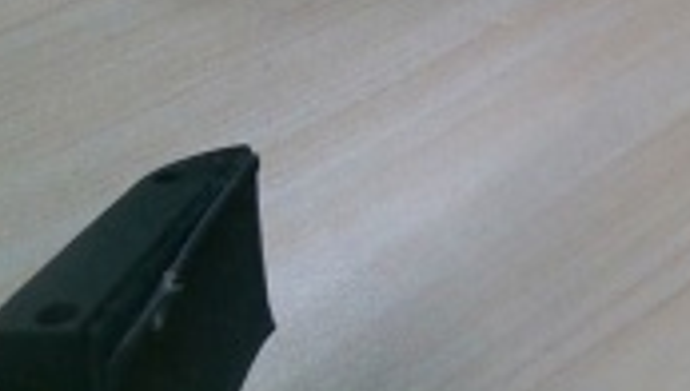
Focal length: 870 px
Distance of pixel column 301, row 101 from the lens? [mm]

163

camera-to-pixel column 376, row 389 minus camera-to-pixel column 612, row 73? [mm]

-33

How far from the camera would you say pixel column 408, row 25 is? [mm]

173

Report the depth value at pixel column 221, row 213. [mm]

87

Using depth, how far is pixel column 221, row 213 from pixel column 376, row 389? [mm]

63

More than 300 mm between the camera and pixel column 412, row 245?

No.

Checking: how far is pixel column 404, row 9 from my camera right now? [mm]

175

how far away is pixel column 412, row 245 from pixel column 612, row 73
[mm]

59

